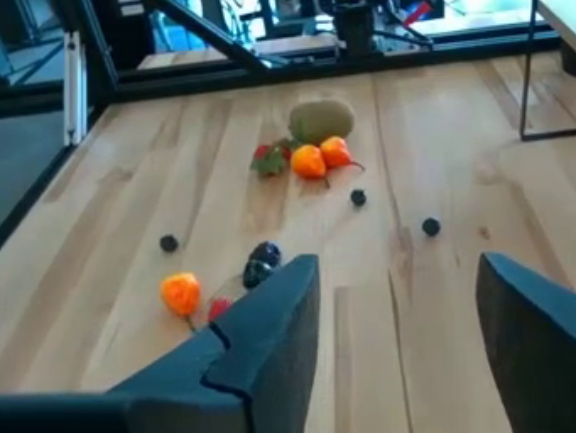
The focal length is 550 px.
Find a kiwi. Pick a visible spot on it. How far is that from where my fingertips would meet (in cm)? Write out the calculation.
Where the fingertips would meet: at (413, 287), depth ≈ 10.9 cm
Kiwi: at (321, 117), depth ≈ 58.6 cm
Forward = object depth - fingertip depth = 58.6 - 10.9 = 47.7 cm
Right of the fingertips ≈ -5.2 cm
Down from the fingertips ≈ -10.0 cm
Total distance = √(forward² + right² + down²) = √(47.7² + (-5.2)² + (-10.0)²) = 49.0 cm
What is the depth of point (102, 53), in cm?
73.5
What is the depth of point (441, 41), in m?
0.79
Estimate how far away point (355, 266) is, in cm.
44.0
